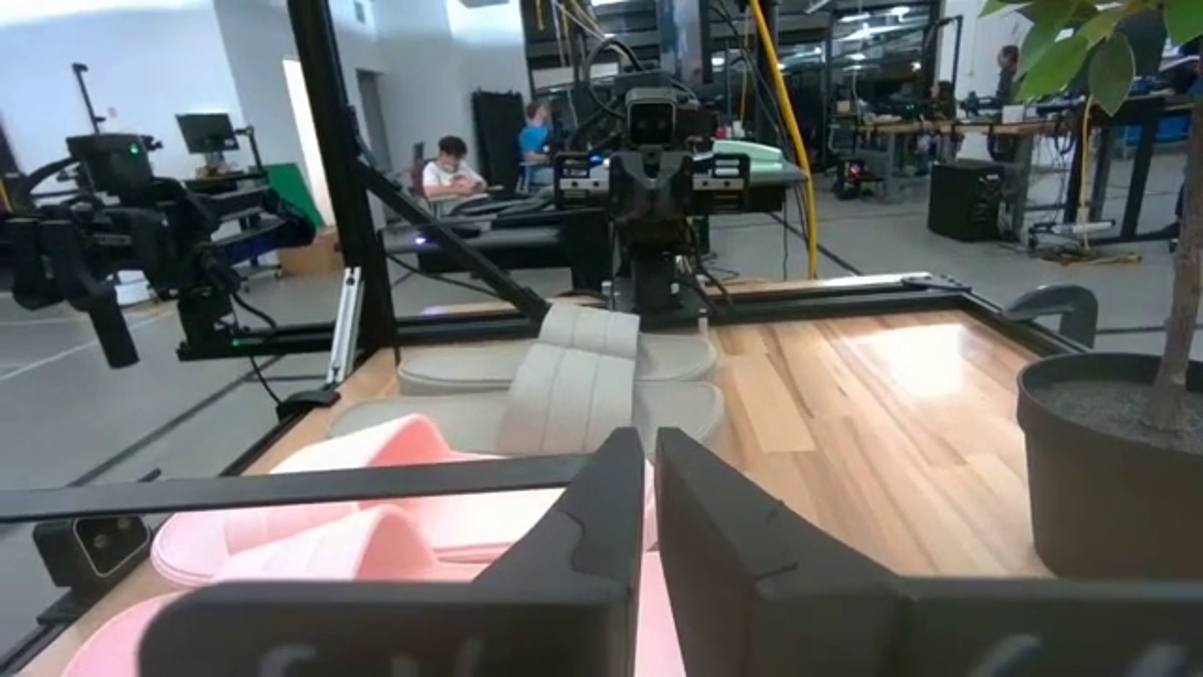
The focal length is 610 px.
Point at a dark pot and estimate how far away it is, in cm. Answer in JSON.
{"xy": [1117, 488], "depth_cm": 27.0}
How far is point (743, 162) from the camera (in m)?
0.568
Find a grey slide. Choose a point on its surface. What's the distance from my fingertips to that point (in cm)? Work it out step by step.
Where the fingertips would meet: pixel (656, 447), depth ≈ 10.9 cm
Grey slide: pixel (574, 397), depth ≈ 36.1 cm
Ahead = object depth - fingertip depth = 36.1 - 10.9 = 25.2 cm
Right of the fingertips ≈ -2.4 cm
Down from the fingertips ≈ 1.3 cm
Total distance = √(ahead² + right² + down²) = √(25.2² + (-2.4)² + 1.3²) = 25.3 cm
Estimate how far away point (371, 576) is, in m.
0.215
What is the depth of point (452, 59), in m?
5.243
